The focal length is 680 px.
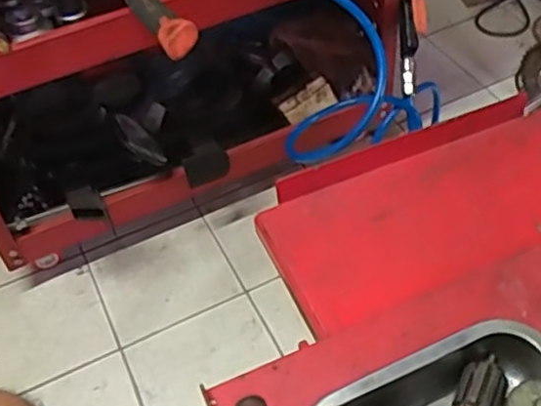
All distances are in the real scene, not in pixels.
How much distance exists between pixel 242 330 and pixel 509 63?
0.786m

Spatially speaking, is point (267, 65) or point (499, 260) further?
point (267, 65)

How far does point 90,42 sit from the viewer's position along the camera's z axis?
828 mm

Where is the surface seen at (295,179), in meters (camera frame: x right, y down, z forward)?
(0.026, -0.025, 0.712)

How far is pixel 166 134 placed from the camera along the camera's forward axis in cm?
117.1

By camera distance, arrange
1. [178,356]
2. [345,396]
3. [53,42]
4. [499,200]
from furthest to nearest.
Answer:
[178,356] > [53,42] > [499,200] > [345,396]

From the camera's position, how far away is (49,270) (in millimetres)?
1089

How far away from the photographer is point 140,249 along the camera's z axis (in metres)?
1.112

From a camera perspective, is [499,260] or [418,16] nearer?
[499,260]

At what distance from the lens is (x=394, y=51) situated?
1072 millimetres

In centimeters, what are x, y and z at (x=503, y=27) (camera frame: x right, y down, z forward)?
(49.6, -37.4, 143.4)

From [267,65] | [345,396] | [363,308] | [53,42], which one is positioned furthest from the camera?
[267,65]

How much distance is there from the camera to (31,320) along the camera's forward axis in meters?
1.038

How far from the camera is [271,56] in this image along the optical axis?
1131mm

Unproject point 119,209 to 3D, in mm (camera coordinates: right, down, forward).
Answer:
(-234, 9, 1051)

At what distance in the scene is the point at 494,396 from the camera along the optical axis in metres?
0.520

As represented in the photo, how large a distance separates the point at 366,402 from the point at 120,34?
545 millimetres

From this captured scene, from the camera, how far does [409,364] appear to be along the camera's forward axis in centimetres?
53.2

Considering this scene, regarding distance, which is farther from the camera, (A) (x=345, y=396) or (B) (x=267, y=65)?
(B) (x=267, y=65)

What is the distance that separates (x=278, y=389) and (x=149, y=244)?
59.3 cm

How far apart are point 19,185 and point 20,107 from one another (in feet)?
0.554

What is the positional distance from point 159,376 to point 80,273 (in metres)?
0.228

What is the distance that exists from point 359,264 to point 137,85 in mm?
730
